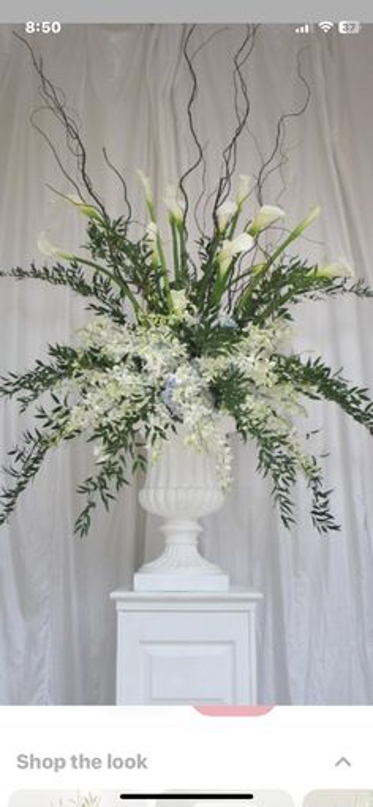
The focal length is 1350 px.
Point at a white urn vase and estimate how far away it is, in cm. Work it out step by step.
Position in the image: (180, 514)
Edges: (177, 589), (182, 430)
Size in the image = sqrt((182 - 177)^2 + (589 - 430)^2) = 159 px
Physical size: about 42.3 cm
Depth = focal length * physical size / size in the image = 1350 * 42.3 / 159 = 359.2 cm
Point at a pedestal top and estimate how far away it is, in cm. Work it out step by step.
Position in the image: (187, 599)
Edges: (111, 597), (261, 599)
Size in the image = sqrt((261 - 111)^2 + (599 - 597)^2) = 150 px
Physical size: about 38.5 cm
Depth = focal length * physical size / size in the image = 1350 * 38.5 / 150 = 346.5 cm
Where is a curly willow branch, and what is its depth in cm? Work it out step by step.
Position in the image: (65, 122)
Edges: (15, 32), (103, 213)
Size in the image = sqrt((103 - 15)^2 + (213 - 32)^2) = 201 px
Physical size: about 66.1 cm
Depth = focal length * physical size / size in the image = 1350 * 66.1 / 201 = 444.0 cm
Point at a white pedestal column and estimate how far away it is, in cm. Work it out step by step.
Position in the image: (185, 648)
Edges: (117, 648), (255, 648)
Size in the image = 255 - 117 = 138 px
Physical size: about 35.1 cm
Depth = focal length * physical size / size in the image = 1350 * 35.1 / 138 = 343.4 cm
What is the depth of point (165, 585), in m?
3.51
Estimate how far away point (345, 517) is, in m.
4.17
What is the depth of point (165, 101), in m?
4.40
